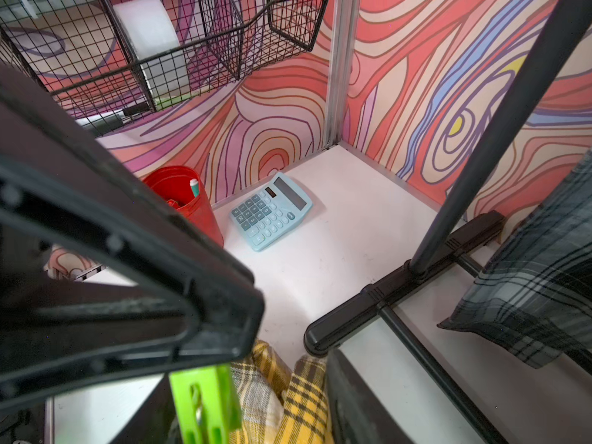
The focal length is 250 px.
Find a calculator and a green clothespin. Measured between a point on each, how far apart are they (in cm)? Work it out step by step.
Calculator: at (271, 211), depth ≈ 51.0 cm
Green clothespin: at (205, 403), depth ≈ 5.8 cm
Difference across the image ≈ 6.7 cm
Depth difference = 51.0 - 5.8 = 45.2 cm
Straight-line distance = sqrt(difference across the image^2 + depth difference^2) = sqrt(6.7^2 + 45.2^2) = 45.7 cm
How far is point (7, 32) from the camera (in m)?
0.291
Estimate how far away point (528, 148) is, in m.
0.367
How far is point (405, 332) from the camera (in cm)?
34.0
